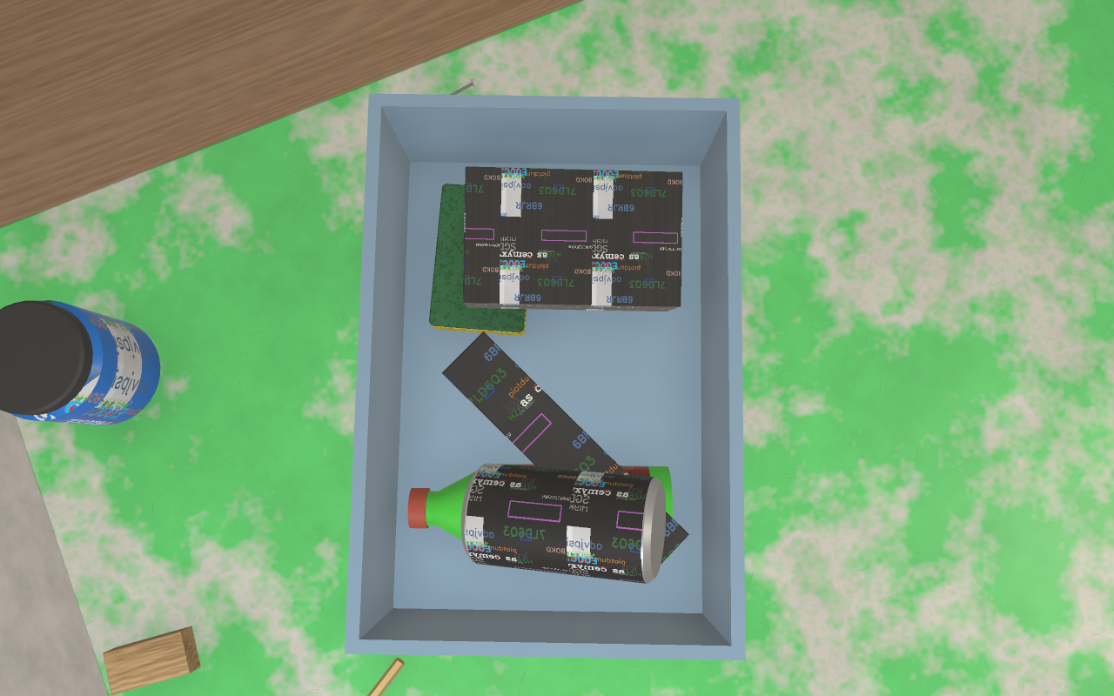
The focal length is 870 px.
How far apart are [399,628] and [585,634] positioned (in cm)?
12.9

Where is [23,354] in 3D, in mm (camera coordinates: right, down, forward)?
(-364, 4, 597)

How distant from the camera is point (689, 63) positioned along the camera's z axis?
0.741 metres

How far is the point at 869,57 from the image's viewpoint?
0.741 metres

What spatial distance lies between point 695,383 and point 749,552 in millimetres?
140

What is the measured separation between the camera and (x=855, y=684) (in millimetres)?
679

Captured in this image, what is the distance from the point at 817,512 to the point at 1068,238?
31.0 cm

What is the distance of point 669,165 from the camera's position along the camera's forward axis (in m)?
0.727

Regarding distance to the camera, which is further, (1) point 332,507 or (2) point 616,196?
(1) point 332,507

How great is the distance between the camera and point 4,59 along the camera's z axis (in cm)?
156.4

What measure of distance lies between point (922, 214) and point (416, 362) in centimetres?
43.5

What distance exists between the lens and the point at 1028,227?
2.372 feet

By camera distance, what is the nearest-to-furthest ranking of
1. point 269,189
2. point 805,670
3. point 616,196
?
point 616,196, point 805,670, point 269,189

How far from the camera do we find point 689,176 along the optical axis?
0.726 m

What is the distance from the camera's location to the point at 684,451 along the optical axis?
27.50 inches

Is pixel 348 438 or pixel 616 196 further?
pixel 348 438

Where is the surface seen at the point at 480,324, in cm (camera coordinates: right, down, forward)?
(-6.0, -1.8, 68.4)
